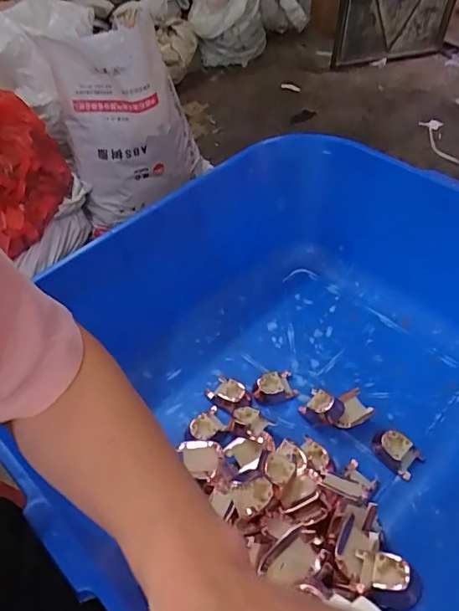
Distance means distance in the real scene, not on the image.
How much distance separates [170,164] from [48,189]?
33.8cm

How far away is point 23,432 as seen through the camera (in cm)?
28.2

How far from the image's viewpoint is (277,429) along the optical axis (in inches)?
23.04

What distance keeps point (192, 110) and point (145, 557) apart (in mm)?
1879

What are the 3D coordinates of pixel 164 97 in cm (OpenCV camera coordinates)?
(-16.4, -52.6, 120.7)

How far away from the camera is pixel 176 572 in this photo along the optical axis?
0.686 ft

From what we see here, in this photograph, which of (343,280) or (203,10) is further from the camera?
(203,10)

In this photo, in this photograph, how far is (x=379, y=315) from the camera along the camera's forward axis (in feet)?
2.262

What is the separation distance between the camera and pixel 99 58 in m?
1.141

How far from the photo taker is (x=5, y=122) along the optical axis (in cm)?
113.0

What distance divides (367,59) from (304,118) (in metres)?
0.643

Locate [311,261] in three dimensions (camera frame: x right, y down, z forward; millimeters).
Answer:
(129, -69, 753)

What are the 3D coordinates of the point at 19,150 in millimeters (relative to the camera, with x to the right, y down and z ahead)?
(-507, -376, 1156)

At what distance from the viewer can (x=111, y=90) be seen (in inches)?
45.88

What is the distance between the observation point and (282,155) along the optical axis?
714 mm

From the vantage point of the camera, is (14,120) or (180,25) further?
(180,25)

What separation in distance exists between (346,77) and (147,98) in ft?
4.049

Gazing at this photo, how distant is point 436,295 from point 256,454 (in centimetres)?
34.9

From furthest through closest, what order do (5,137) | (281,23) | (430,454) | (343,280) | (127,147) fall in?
1. (281,23)
2. (127,147)
3. (5,137)
4. (343,280)
5. (430,454)

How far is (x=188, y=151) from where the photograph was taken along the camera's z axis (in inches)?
56.04

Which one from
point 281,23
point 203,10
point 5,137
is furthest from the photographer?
point 281,23

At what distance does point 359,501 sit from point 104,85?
1.099 meters

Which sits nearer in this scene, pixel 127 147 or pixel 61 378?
pixel 61 378
